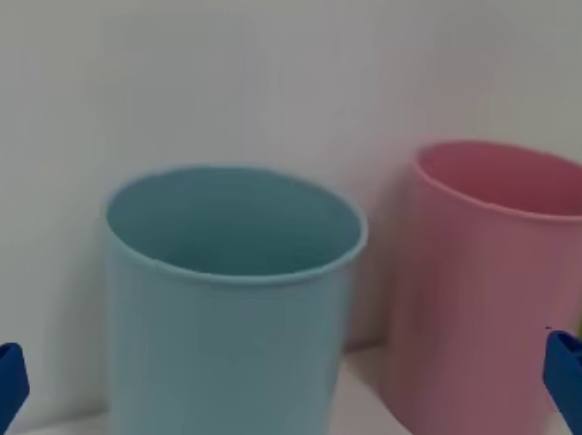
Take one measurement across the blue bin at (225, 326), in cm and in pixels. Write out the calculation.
Actual size ≈ 13.9 cm
Edge pixels: (110, 368), (337, 368)
Size in the image = 337 − 110 = 227 px
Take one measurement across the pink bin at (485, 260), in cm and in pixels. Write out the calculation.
Actual size ≈ 14.4 cm
Edge pixels: (400, 267), (576, 328)
Size in the image = √((576 − 400)² + (328 − 267)²) = 186 px
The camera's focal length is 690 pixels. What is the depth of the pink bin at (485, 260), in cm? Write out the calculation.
Depth = focal length × actual size / size in the image = 690 × 14.4 / 186 = 53.4 cm
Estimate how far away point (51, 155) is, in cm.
47.2
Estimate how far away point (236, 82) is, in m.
0.514
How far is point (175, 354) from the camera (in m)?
0.376
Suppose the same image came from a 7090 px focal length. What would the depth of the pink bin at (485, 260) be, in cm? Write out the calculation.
Depth = focal length × actual size / size in the image = 7090 × 14.4 / 186 = 548.9 cm
